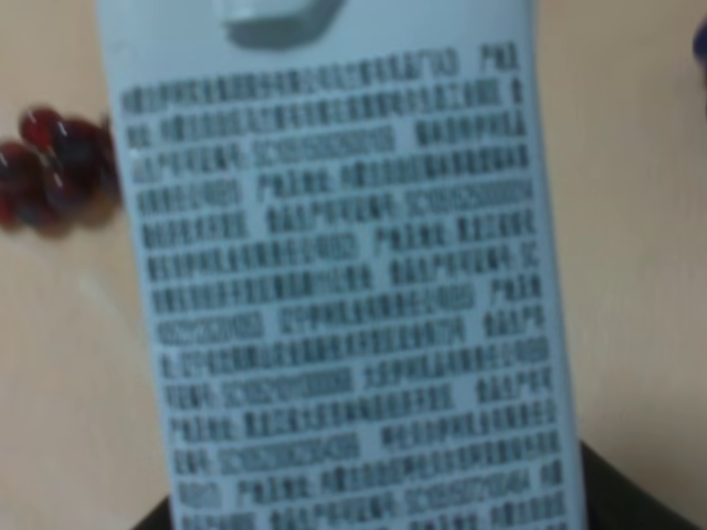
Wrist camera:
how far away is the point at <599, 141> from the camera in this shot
approximately 271 mm

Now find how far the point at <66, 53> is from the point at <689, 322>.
approximately 275 mm

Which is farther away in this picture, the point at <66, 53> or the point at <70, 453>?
the point at <66, 53>

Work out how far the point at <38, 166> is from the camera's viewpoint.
approximately 272 mm

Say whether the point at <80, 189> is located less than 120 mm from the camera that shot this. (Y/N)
N

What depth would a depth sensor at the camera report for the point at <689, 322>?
approximately 243 mm

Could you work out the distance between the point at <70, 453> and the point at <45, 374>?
approximately 33 mm

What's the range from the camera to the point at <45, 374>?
approximately 264 mm

